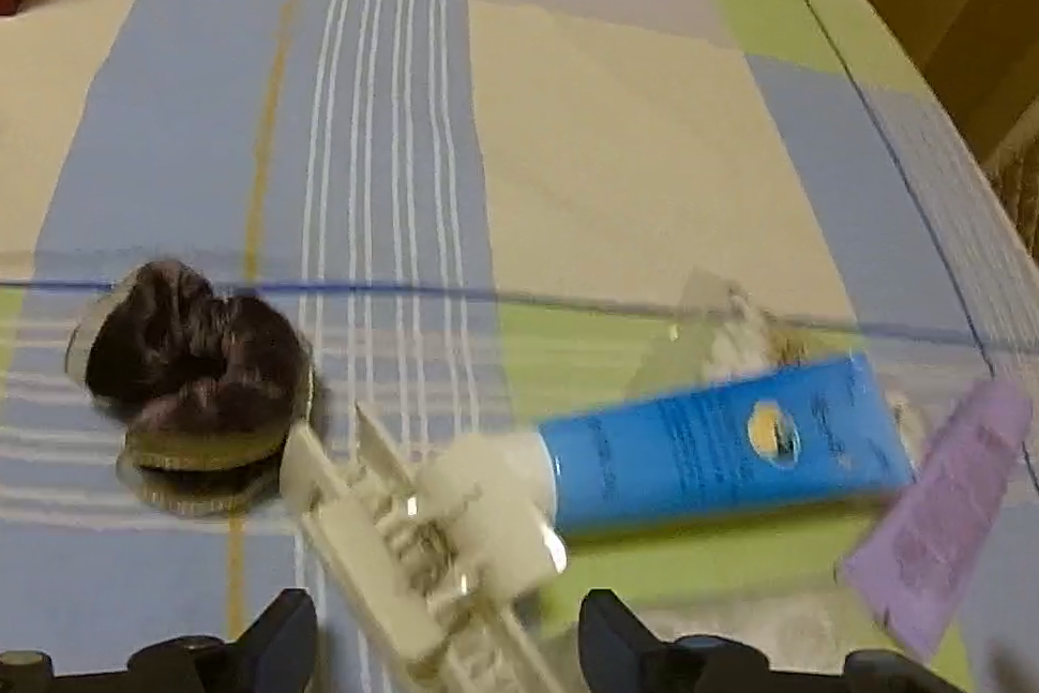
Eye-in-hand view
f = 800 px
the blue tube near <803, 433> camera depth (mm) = 202
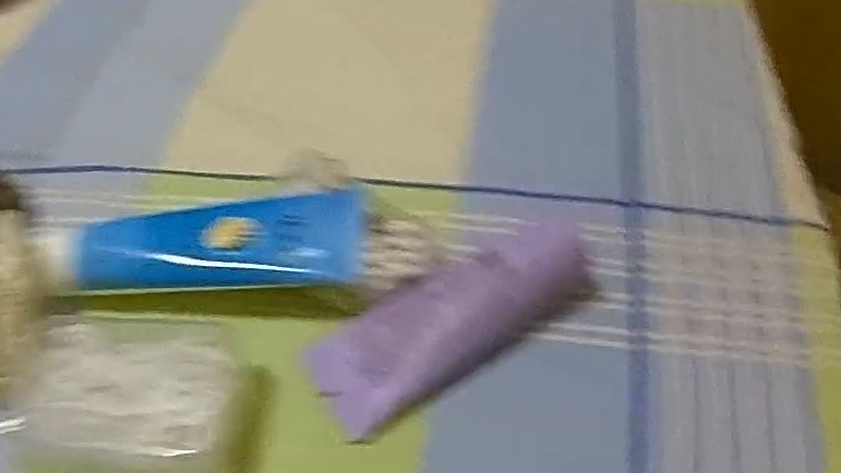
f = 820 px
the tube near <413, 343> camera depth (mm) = 278
